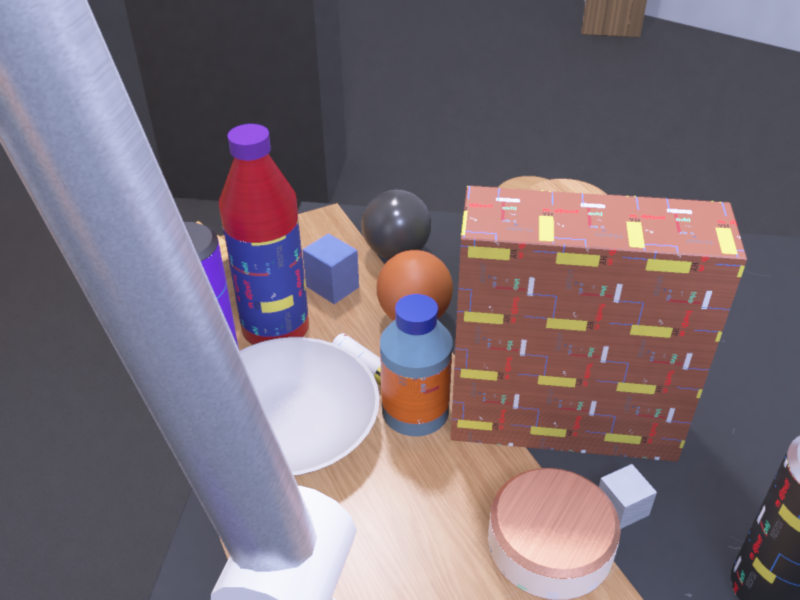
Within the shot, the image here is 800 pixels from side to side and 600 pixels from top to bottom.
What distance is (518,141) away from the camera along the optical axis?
2.38 m

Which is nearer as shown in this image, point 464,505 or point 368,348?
point 464,505

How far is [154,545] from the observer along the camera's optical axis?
1.41 meters

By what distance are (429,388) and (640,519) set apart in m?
0.17

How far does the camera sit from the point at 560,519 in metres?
0.55

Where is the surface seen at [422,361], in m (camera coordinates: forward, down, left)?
(0.598, 0.044, -0.016)

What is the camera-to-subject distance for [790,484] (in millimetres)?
466

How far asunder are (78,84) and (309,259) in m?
0.50

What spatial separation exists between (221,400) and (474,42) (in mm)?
2721

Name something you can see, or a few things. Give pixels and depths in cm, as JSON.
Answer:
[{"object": "bottle", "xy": [263, 241], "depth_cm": 64.6}]

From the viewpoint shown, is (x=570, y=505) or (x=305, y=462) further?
(x=305, y=462)

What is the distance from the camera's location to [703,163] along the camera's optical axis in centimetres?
228.8

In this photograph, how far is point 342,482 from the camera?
0.62m

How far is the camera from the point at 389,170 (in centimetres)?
227.0

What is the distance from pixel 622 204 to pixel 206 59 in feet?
5.11

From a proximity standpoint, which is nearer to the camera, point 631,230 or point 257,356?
point 631,230

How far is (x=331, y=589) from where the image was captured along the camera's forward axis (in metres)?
0.42

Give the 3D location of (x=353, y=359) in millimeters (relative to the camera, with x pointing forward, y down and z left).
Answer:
(674, 48, 37)
